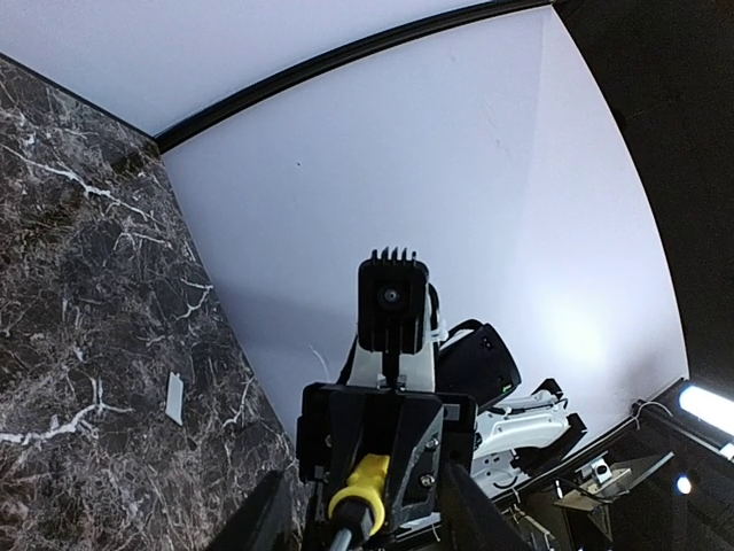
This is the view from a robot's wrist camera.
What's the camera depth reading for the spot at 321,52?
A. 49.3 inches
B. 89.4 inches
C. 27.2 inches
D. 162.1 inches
C

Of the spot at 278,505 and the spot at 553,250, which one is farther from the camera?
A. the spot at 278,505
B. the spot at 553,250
B

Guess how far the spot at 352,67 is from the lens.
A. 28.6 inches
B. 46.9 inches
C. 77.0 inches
A

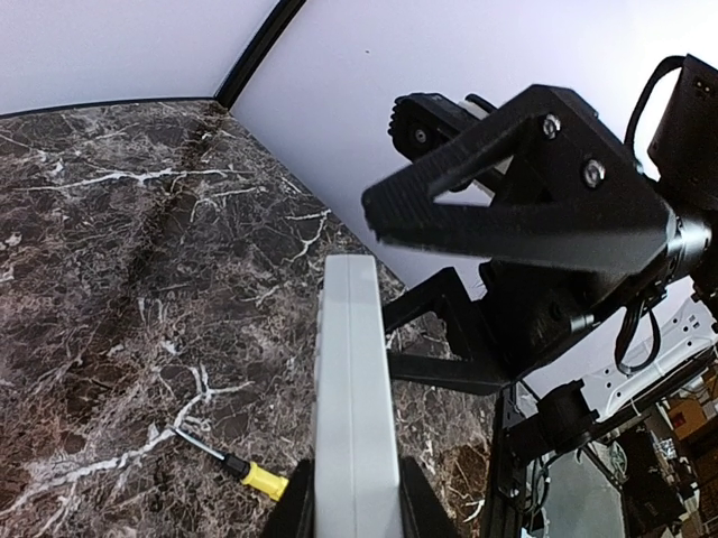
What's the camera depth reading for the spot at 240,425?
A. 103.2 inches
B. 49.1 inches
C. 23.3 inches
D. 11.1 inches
D

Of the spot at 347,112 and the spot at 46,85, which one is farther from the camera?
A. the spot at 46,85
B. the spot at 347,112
B

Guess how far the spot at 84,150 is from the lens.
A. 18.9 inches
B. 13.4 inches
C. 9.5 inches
B

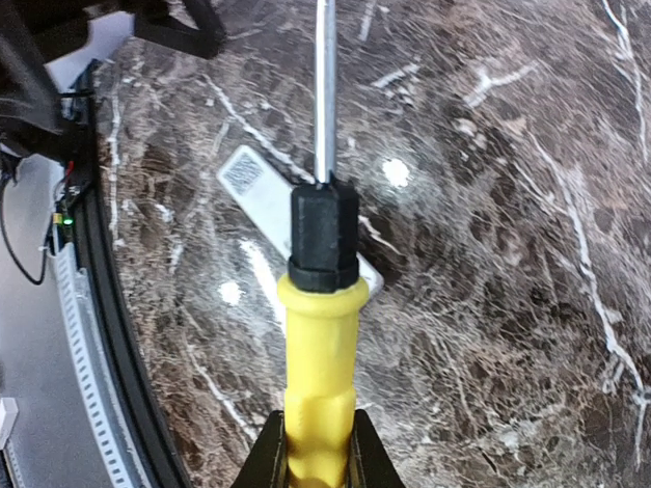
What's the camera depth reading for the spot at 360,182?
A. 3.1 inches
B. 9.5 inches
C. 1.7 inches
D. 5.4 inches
B

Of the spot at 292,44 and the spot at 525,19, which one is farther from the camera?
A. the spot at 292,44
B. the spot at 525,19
A

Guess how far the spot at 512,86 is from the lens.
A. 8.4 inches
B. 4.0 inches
A

